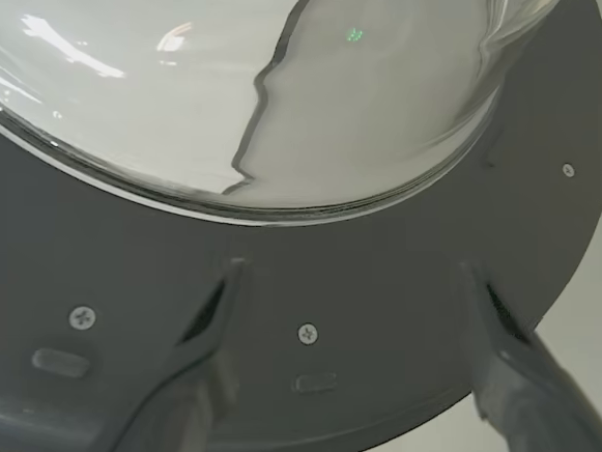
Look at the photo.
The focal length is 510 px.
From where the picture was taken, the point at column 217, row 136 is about seventeen centimetres away.
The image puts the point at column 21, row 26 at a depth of sixteen centimetres.
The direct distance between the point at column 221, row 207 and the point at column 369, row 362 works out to seven centimetres.
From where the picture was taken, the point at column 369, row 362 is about seventeen centimetres away.
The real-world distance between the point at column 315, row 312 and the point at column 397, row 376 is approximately four centimetres.
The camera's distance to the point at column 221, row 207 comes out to eighteen centimetres.
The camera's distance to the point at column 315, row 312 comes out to seventeen centimetres.
